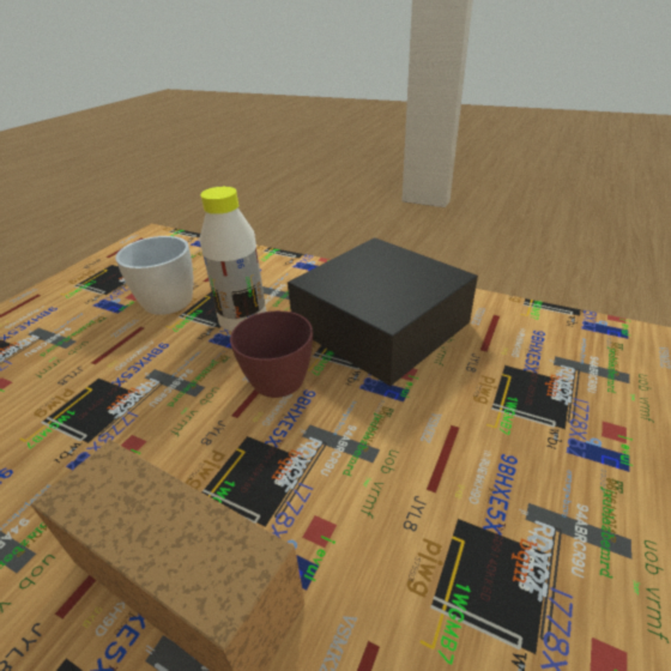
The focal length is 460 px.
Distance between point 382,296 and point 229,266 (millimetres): 138
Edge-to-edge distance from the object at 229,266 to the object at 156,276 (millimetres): 35
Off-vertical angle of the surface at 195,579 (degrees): 90
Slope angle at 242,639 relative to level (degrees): 90
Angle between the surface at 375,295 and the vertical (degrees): 90
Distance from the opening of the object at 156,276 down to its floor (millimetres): 58
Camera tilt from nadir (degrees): 53
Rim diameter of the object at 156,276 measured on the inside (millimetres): 65
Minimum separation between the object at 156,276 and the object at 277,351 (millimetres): 120
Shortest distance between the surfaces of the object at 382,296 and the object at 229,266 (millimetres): 33
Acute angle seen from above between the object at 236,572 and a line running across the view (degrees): 31
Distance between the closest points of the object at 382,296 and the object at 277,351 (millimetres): 25
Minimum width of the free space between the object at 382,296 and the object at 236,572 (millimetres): 176
